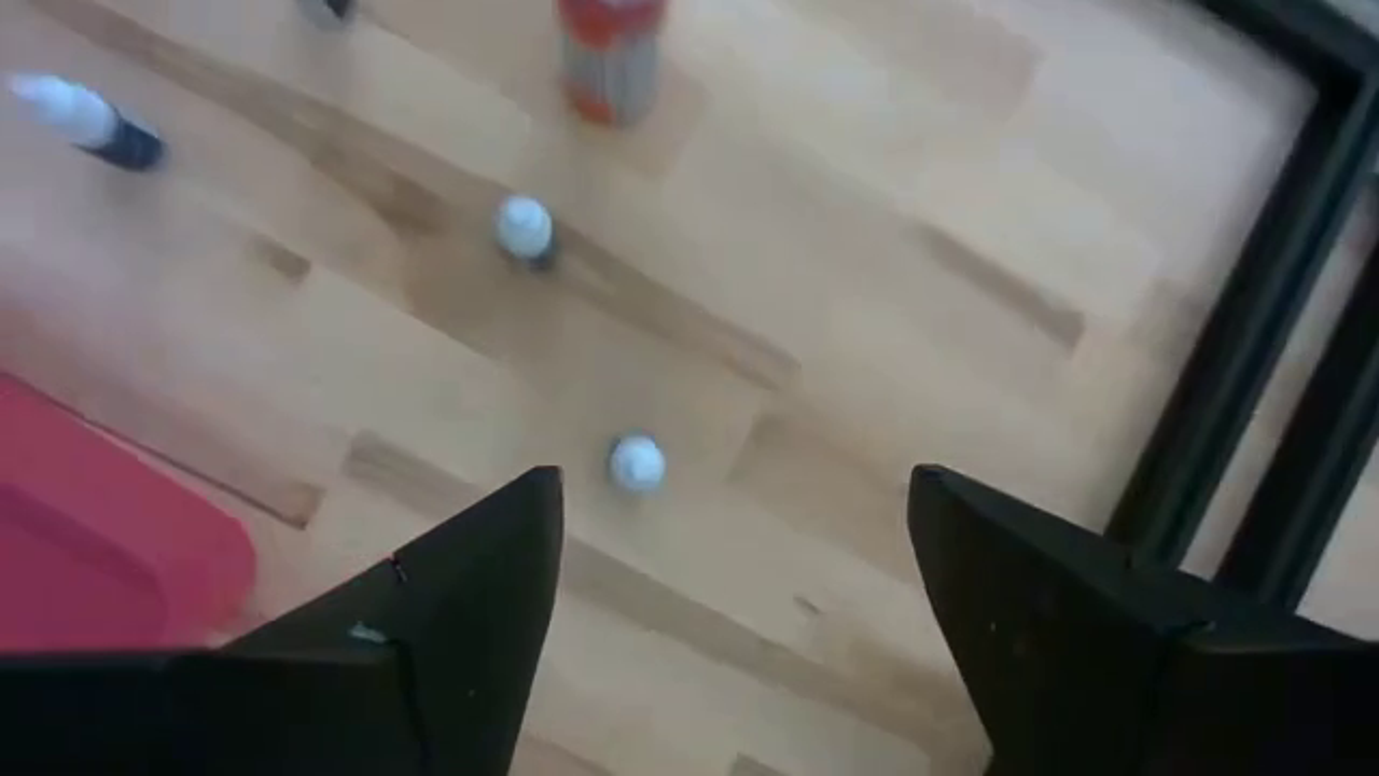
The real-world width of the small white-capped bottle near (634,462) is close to 2.3 cm.
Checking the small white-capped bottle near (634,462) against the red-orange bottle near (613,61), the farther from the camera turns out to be the small white-capped bottle.
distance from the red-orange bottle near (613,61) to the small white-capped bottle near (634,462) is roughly 13.8 cm
